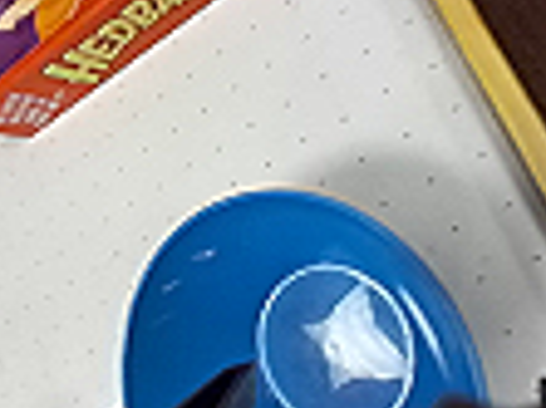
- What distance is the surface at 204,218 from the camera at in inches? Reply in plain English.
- The depth is 8.0 inches.
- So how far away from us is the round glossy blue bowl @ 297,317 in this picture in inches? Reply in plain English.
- The camera is 9.3 inches from the round glossy blue bowl @ 297,317.
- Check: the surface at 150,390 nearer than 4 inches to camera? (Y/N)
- N.
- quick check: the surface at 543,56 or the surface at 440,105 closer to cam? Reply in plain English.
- Closer: the surface at 440,105
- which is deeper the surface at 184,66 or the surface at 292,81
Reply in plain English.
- The surface at 184,66 is more distant.
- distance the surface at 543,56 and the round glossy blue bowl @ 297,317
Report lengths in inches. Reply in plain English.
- Just about 32.7 inches.
